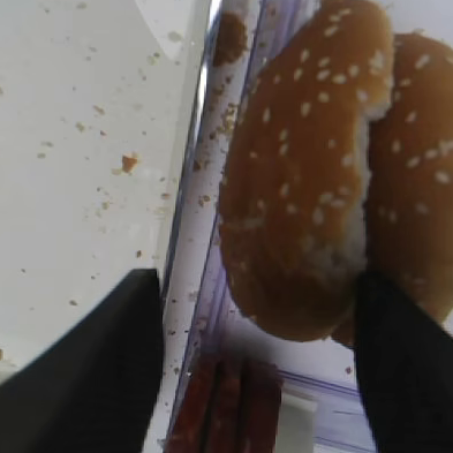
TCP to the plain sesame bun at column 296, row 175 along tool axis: 0.5 cm.
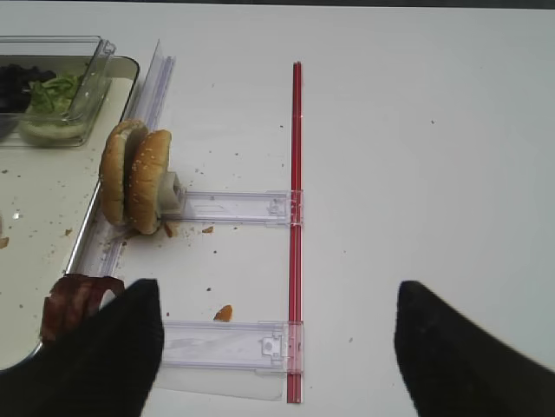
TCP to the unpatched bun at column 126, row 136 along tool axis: 23.7 cm.
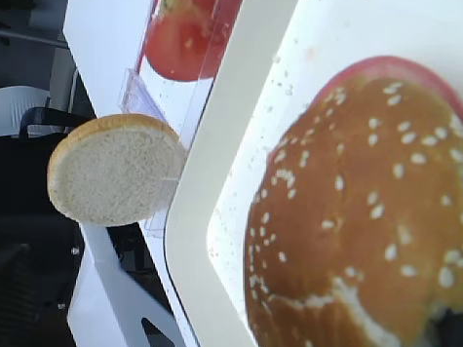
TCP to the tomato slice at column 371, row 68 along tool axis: 4.7 cm.
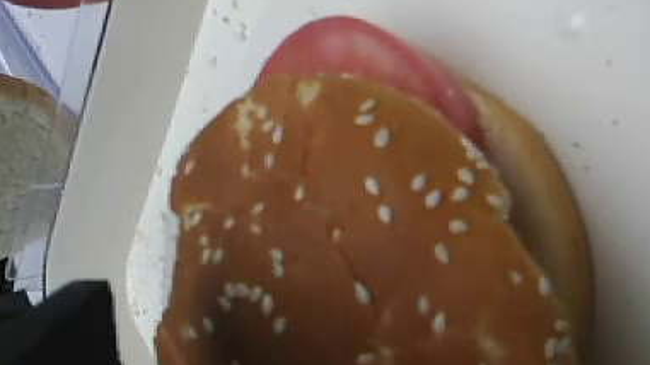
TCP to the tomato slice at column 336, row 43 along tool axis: 5.6 cm.
